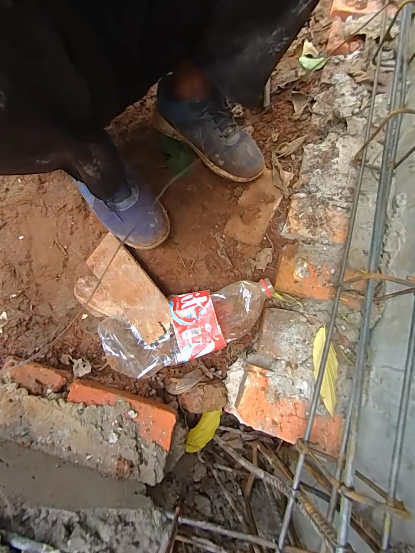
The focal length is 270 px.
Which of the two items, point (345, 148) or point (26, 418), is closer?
point (26, 418)

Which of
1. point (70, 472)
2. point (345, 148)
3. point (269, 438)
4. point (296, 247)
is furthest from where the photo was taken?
point (269, 438)

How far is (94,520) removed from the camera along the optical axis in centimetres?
30.4

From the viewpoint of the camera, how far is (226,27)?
300 mm

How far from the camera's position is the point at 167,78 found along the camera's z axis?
0.449m

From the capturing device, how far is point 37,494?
30.4cm

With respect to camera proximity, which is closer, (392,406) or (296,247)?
(392,406)

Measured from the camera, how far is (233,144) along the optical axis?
482 millimetres

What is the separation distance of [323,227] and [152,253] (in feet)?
1.001

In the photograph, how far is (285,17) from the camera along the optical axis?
0.287 meters

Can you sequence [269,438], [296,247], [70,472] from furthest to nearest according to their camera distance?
1. [269,438]
2. [296,247]
3. [70,472]

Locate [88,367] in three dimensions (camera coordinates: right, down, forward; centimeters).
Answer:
(-18.6, 13.9, 42.3)

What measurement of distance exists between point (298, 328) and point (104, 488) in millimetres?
331

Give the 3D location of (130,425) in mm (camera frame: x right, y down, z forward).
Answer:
(-108, 207, 391)

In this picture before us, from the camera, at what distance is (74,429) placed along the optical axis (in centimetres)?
37.7

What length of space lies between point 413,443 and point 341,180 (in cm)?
38.7

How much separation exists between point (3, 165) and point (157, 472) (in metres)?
0.398

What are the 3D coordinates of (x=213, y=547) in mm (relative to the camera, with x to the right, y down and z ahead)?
(8, 409, 445)

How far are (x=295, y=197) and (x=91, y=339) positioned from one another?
446 mm

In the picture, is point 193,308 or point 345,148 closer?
point 193,308

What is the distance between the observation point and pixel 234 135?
18.71 inches

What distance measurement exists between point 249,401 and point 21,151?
15.69 inches

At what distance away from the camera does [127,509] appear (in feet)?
1.061
